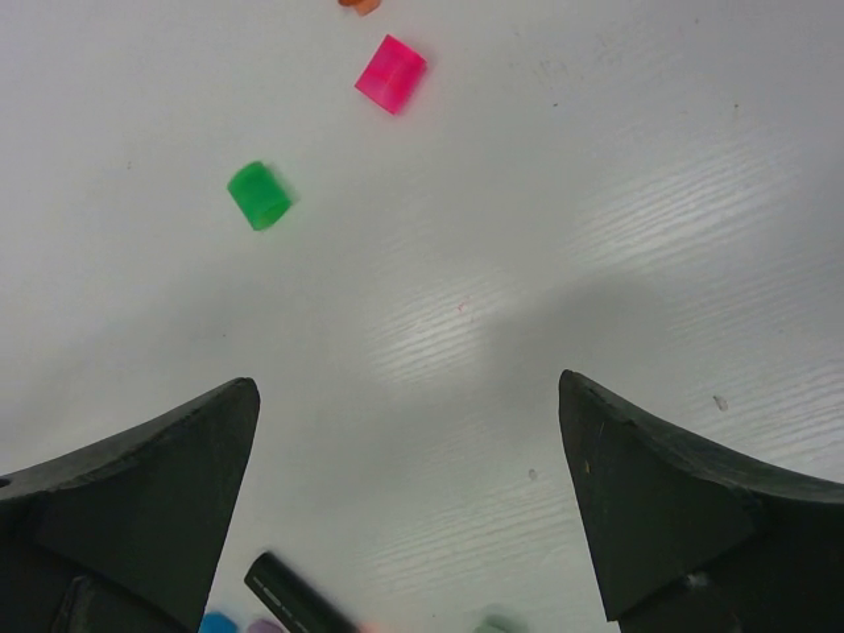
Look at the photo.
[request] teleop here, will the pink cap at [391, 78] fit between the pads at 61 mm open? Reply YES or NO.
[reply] YES
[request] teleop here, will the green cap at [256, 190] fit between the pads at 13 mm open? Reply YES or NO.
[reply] NO
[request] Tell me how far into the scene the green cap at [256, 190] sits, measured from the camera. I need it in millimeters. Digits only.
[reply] 289
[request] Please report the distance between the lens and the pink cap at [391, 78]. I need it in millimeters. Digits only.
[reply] 256
